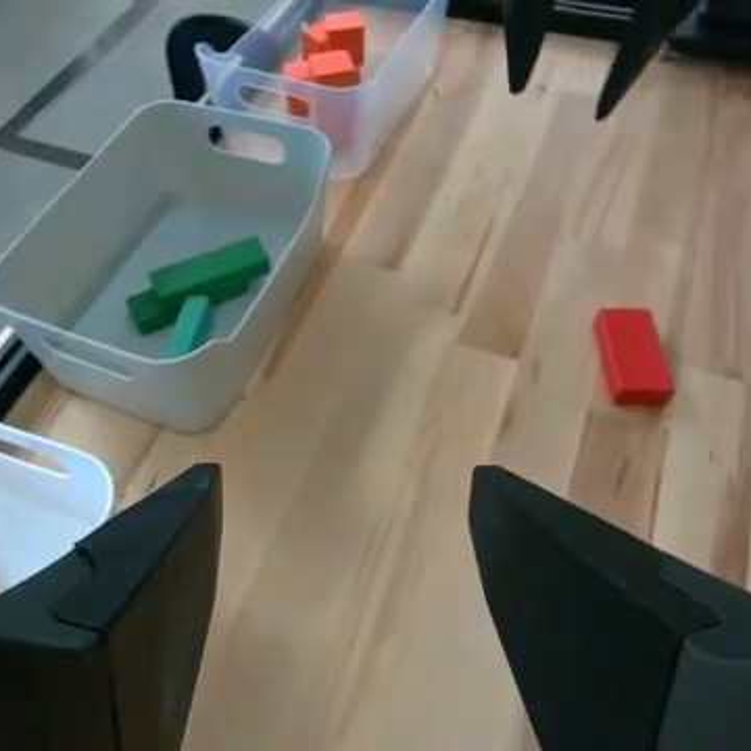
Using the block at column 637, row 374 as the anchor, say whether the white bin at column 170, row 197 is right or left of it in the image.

left

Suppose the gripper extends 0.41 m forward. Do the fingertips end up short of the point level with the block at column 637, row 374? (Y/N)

N

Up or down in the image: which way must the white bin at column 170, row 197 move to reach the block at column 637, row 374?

down

